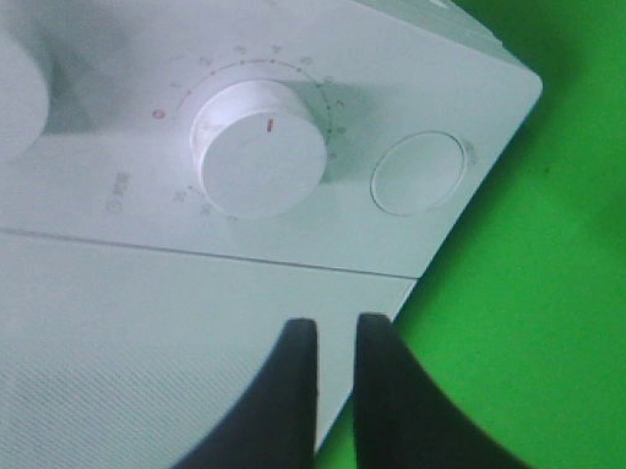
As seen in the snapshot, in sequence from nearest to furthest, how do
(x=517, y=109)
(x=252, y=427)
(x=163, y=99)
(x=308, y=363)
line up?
(x=252, y=427) → (x=308, y=363) → (x=163, y=99) → (x=517, y=109)

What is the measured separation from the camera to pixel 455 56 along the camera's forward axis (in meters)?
0.181

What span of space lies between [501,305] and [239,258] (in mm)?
95

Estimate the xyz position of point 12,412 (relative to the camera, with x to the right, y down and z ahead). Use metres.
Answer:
(-0.106, 0.063, 0.226)

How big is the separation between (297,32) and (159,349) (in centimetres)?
12.6

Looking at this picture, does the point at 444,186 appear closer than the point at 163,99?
No

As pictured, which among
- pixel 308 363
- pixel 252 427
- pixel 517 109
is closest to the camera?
pixel 252 427

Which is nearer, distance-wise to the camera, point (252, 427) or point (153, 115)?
point (252, 427)

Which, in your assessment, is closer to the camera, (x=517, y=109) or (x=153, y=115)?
(x=153, y=115)

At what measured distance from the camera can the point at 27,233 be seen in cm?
18.0

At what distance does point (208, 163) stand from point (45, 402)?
12.3cm

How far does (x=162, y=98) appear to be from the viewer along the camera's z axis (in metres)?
0.162

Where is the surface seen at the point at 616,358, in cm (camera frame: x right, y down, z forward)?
(8.9, 3.6, 18.1)

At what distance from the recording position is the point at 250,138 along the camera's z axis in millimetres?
160

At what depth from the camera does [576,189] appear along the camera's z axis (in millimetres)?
202

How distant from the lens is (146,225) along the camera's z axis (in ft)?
0.616

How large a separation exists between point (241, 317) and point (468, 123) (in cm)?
10.6

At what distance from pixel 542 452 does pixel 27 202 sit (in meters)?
0.172

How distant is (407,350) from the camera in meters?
0.104

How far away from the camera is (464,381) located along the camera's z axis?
0.757 ft

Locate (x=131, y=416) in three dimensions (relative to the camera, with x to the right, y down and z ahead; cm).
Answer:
(-7.0, 7.1, 24.6)

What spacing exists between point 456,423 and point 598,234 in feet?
0.433

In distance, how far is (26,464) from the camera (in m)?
0.244
